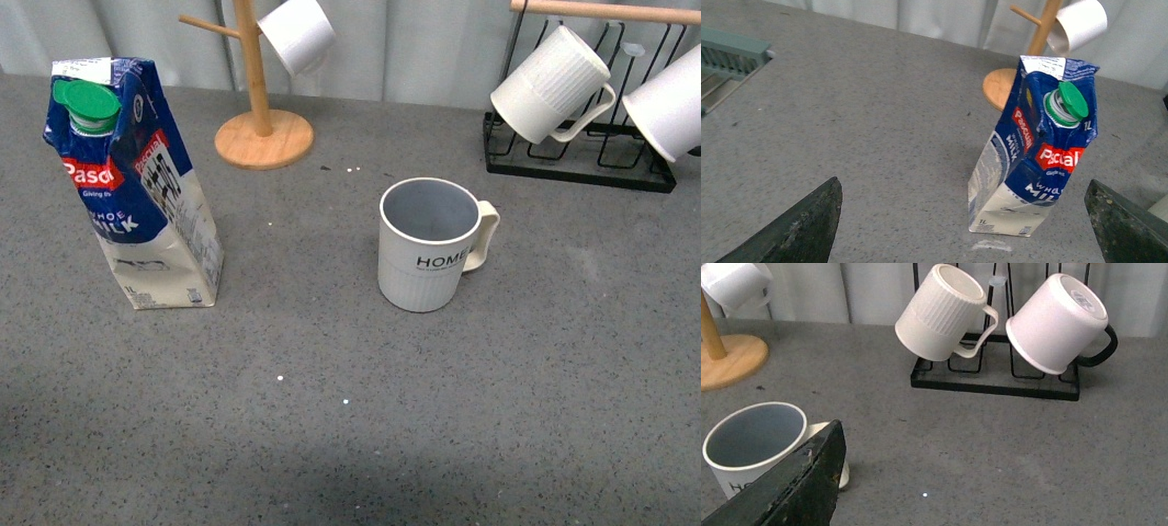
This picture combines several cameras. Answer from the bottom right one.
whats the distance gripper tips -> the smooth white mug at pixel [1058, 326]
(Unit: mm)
375 mm.

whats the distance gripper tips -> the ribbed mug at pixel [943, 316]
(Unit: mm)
394 mm.

